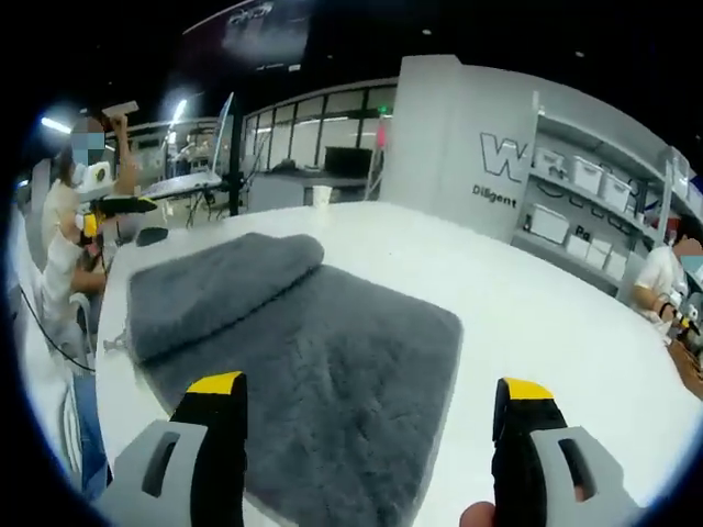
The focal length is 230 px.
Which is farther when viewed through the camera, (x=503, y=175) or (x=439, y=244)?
(x=503, y=175)

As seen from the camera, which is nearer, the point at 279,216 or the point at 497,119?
the point at 279,216

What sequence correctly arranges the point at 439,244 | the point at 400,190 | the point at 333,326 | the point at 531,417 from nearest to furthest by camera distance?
1. the point at 531,417
2. the point at 333,326
3. the point at 439,244
4. the point at 400,190

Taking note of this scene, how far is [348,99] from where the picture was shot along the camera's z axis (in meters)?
3.284

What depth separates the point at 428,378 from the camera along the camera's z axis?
0.710 ft

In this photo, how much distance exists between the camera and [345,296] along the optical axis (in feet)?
1.089

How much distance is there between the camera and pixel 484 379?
22.3 centimetres

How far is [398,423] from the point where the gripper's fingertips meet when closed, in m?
0.083

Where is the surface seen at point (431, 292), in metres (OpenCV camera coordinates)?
(0.116, 0.032, 0.389)

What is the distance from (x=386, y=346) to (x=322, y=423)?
0.391ft

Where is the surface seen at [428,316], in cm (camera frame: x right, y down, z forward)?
(9.2, 6.0, 31.7)

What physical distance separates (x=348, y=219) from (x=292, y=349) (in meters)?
0.592

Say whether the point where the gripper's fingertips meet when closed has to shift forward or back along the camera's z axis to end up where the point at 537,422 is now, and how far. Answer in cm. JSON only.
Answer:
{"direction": "back", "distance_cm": 6.8}

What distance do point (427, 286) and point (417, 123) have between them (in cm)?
267.5

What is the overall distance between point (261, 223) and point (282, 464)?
616 millimetres

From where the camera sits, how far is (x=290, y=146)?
4.549 m

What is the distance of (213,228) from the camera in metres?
0.526

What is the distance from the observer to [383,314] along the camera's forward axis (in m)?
0.308

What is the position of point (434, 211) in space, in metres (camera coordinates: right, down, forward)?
(0.835, -0.747, 2.606)

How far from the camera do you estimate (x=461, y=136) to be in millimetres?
2157

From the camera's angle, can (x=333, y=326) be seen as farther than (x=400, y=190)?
No

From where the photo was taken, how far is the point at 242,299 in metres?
0.266

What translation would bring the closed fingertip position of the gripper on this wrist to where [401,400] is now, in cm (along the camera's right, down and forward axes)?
(2.3, 6.1, 6.2)

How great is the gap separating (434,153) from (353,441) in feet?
9.199

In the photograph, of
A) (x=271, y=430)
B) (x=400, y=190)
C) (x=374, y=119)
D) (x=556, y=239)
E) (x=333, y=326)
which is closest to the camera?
(x=271, y=430)

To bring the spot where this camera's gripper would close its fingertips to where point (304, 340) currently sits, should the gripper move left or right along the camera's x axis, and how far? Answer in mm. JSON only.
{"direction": "left", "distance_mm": 76}

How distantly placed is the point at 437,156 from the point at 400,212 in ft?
6.041
